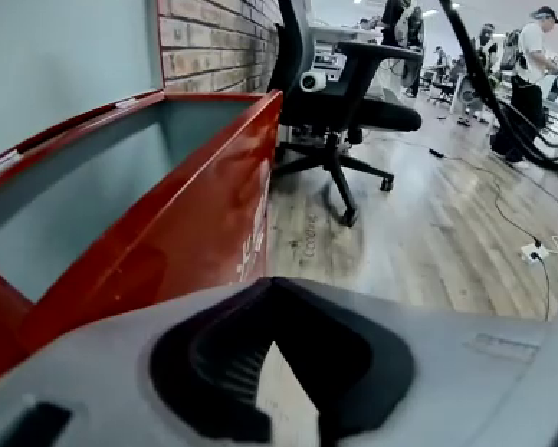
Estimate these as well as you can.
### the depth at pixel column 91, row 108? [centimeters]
16 centimeters

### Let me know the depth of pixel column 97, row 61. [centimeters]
15 centimeters

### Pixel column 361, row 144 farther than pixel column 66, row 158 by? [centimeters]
133 centimeters

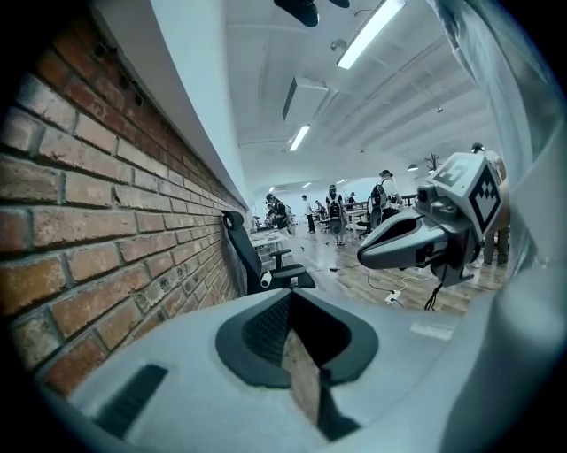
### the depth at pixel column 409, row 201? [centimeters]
250 centimeters

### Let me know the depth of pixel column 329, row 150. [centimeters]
413 centimeters

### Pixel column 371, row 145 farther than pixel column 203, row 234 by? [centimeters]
336 centimeters

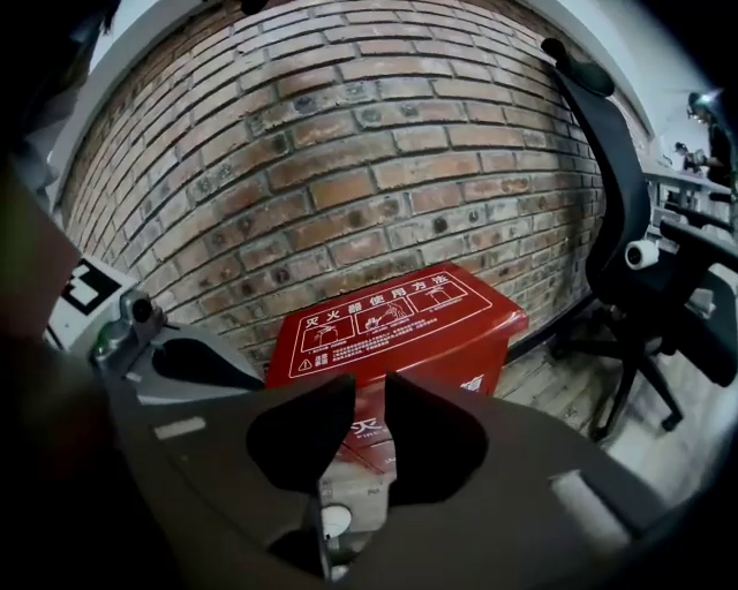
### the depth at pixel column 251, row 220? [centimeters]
29 centimeters

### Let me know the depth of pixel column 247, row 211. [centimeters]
28 centimeters

